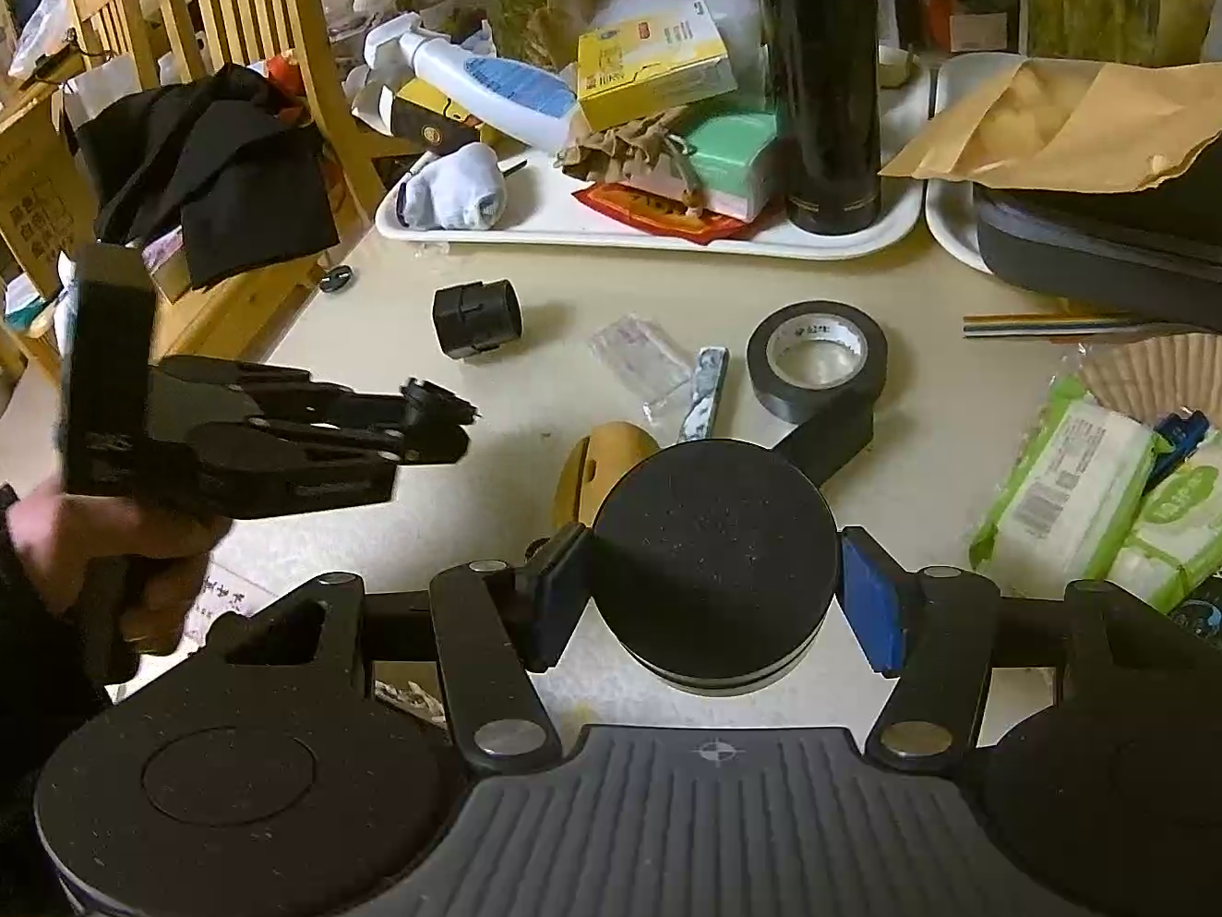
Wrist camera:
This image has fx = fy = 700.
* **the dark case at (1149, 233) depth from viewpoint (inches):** 11.0
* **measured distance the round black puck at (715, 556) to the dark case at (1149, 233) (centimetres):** 27.7
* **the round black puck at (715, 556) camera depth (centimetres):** 12.7
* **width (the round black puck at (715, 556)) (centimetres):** 4.8
